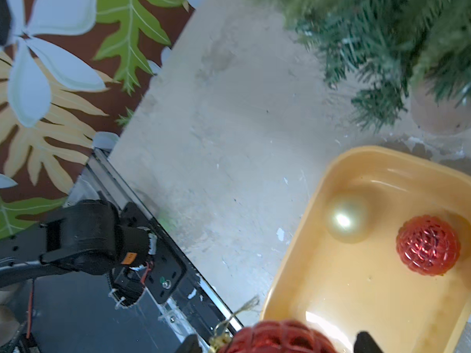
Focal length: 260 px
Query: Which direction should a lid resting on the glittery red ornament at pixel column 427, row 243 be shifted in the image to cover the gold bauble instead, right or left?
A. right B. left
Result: B
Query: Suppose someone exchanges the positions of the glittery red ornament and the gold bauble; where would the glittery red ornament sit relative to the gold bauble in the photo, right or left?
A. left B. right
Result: A
